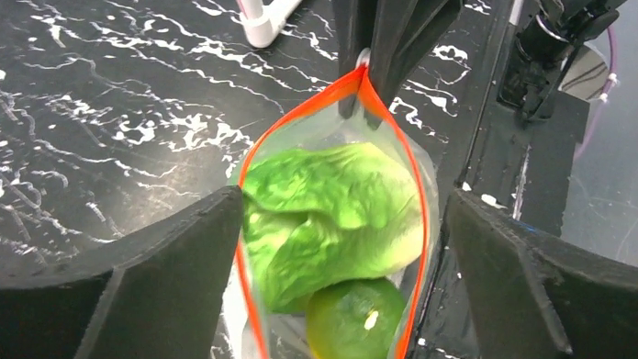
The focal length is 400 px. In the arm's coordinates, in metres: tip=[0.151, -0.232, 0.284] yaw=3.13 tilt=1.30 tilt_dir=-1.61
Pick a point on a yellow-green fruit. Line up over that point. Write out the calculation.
Yellow-green fruit: pixel (355, 308)
Spot straight below the gripper: (330, 236)
Gap right in the picture ≈ 0.019 m
Gap up in the picture ≈ -0.035 m
Picture right, in the arm's axes = (cos(yaw), sin(yaw)) = (cos(3.13), sin(3.13)) = (-1.000, 0.012)
Picture up, in the arm's axes = (-sin(yaw), cos(yaw)) = (-0.012, -1.000)
Move = gap right * picture right + gap up * picture up = 0.019 * (-1.000, 0.012) + (-0.035) * (-0.012, -1.000) = (-0.019, 0.035) m
Target = tip + move = (0.151, -0.232) + (-0.019, 0.035) = (0.132, -0.197) m
Distance to move = sqrt((-0.019)^2 + 0.035^2) = 0.040 m
Lined up already (within 0.02 m)? 0.040 >= 0.02, so no
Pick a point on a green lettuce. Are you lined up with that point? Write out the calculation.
Green lettuce: pixel (331, 199)
Spot straight below the gripper: (330, 236)
Gap right in the picture ≈ 0.000 m
Gap up in the picture ≈ 0.019 m
Picture right, in the arm's axes = (cos(yaw), sin(yaw)) = (cos(3.13), sin(3.13)) = (-1.000, 0.012)
Picture up, in the arm's axes = (-sin(yaw), cos(yaw)) = (-0.012, -1.000)
Move = gap right * picture right + gap up * picture up = 0.000 * (-1.000, 0.012) + 0.019 * (-0.012, -1.000) = (0.000, -0.019) m
Target = tip + move = (0.151, -0.232) + (0.000, -0.019) = (0.151, -0.251) m
Distance to move = sqrt(0.000^2 + (-0.019)^2) = 0.019 m
Lined up (within 0.02 m)? 0.019 < 0.02, so yes
